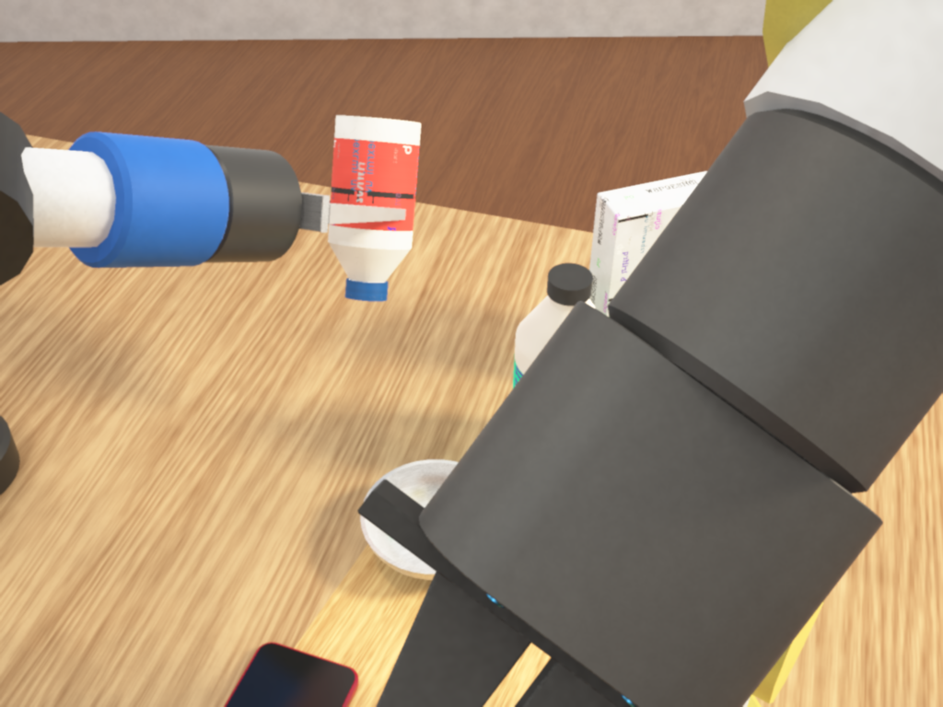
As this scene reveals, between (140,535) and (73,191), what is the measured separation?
0.30 m

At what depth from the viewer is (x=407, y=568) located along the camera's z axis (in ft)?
2.39

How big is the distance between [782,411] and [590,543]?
0.04 metres

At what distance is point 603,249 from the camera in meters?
0.82

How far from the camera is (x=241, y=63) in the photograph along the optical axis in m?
3.27

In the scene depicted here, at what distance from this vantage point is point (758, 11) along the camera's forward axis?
340.4 centimetres

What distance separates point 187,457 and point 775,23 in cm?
68.3

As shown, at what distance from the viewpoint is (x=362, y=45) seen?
336.9 cm

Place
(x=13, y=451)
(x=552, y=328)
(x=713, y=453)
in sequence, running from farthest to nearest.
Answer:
(x=13, y=451) > (x=552, y=328) > (x=713, y=453)

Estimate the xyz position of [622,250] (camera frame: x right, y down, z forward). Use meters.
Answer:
(0.110, -0.075, 0.807)

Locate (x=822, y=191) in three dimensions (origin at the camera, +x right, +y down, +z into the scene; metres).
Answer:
(0.067, -0.031, 0.209)

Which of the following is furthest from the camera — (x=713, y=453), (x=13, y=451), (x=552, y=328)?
(x=13, y=451)

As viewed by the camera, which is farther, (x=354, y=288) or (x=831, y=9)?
(x=354, y=288)

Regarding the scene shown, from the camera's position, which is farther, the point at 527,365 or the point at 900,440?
the point at 527,365

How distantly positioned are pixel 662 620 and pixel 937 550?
645 mm

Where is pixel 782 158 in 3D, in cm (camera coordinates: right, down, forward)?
(6.1, -3.8, 21.6)

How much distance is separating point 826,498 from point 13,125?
488 mm

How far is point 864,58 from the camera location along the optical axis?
211 mm

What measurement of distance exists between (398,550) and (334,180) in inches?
10.27

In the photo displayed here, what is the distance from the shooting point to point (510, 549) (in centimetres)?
21.8

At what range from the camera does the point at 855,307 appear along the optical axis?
0.20m

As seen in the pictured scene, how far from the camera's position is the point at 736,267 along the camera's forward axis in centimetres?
21.2
